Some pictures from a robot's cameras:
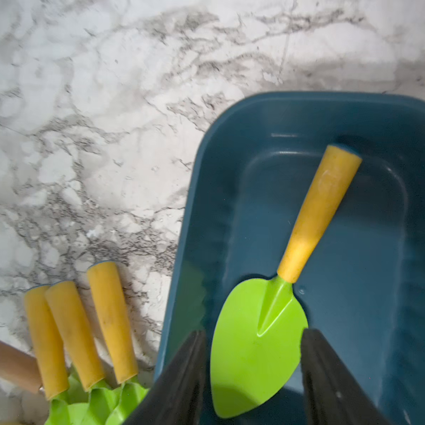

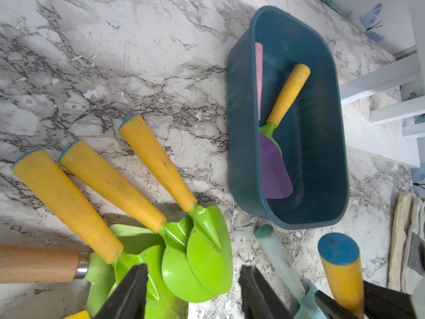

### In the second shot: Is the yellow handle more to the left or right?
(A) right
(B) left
B

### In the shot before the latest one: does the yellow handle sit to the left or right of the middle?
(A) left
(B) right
B

